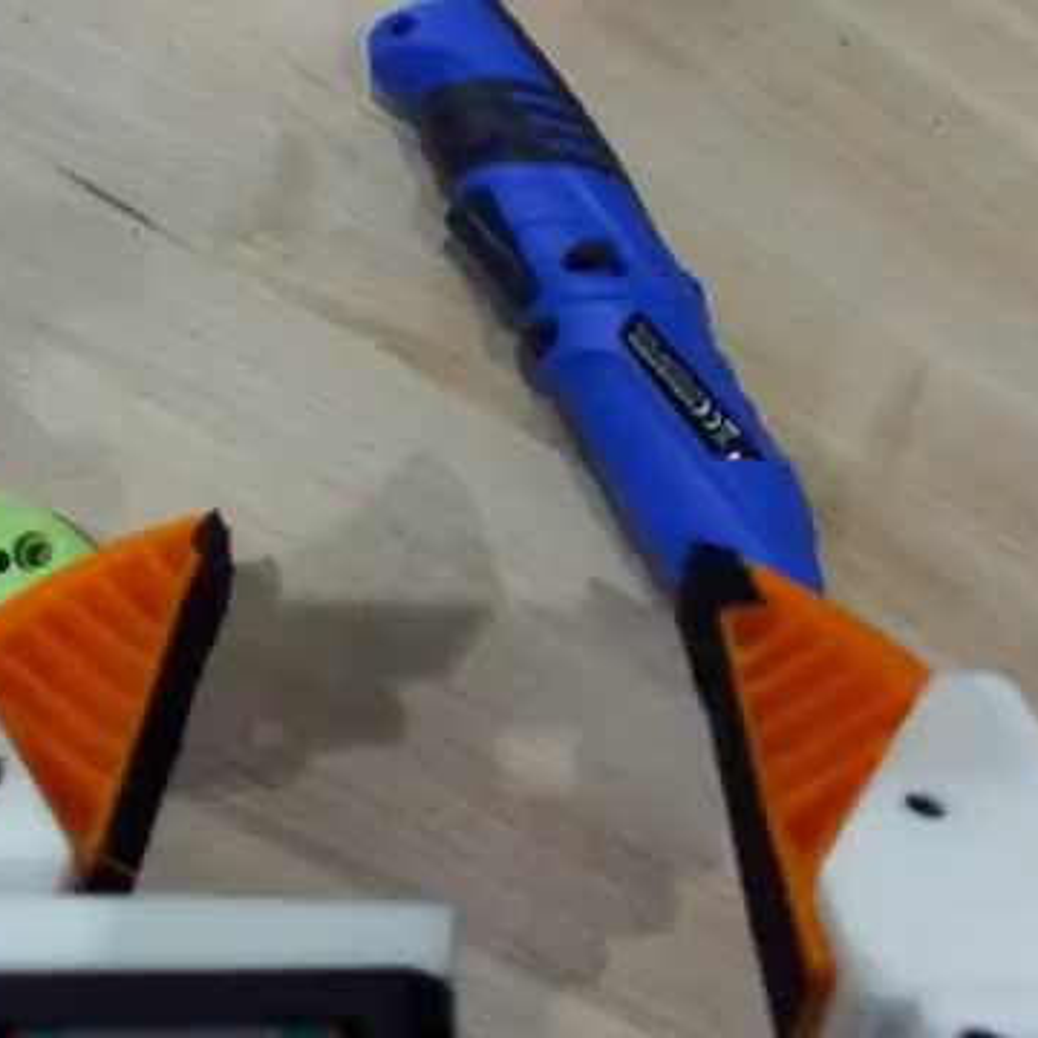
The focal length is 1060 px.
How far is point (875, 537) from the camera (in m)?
0.334
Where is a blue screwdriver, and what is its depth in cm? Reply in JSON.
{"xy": [589, 304], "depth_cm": 28.3}
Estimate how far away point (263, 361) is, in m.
0.302
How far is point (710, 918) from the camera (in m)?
0.306
